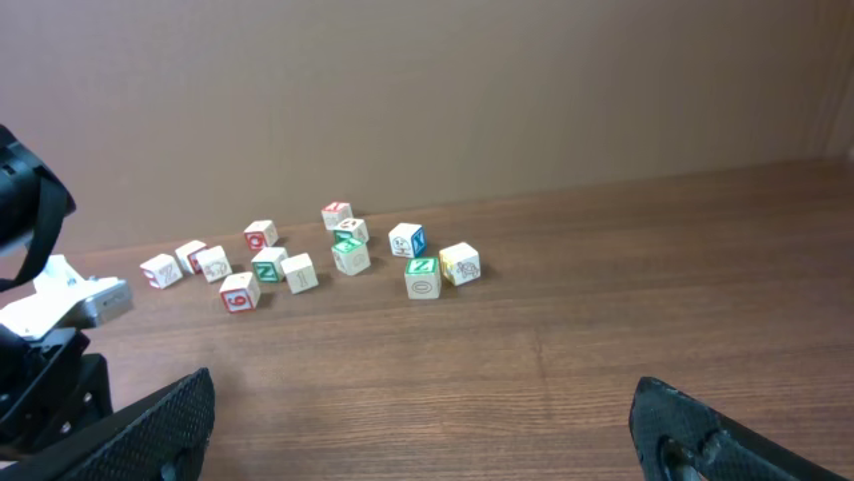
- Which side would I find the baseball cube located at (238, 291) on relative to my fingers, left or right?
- left
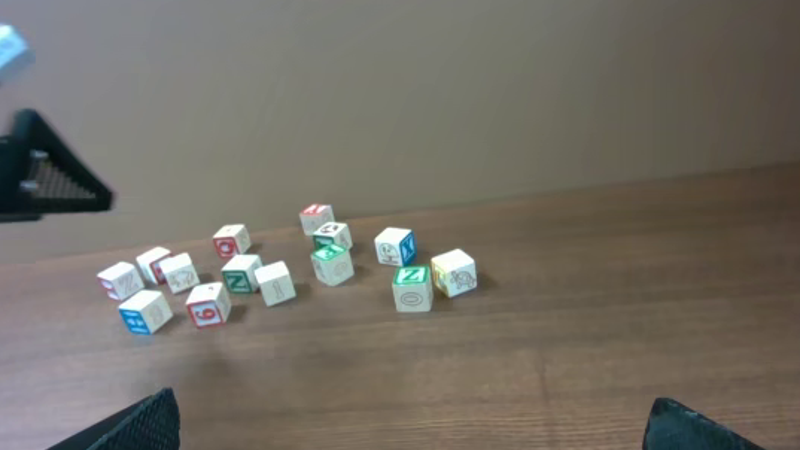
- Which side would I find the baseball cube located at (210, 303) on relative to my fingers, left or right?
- left
